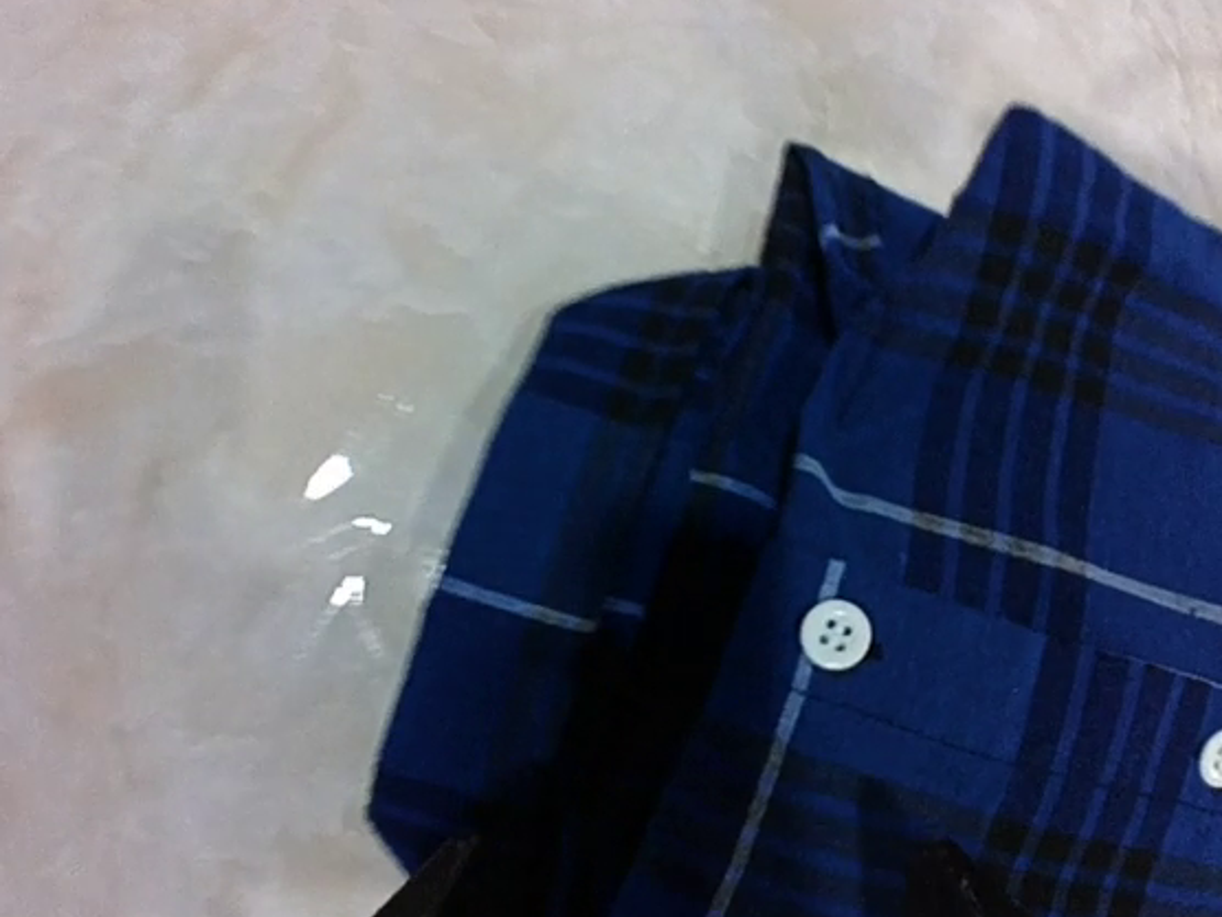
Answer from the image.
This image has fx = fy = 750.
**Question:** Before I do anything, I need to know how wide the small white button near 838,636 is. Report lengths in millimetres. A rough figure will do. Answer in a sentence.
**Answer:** It's about 13 millimetres across.

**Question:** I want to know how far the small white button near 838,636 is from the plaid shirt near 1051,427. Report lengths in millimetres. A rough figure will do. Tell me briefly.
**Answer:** Somewhere around 63 millimetres.

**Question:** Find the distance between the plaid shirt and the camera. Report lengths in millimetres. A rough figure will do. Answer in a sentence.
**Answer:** It's about 143 millimetres away.

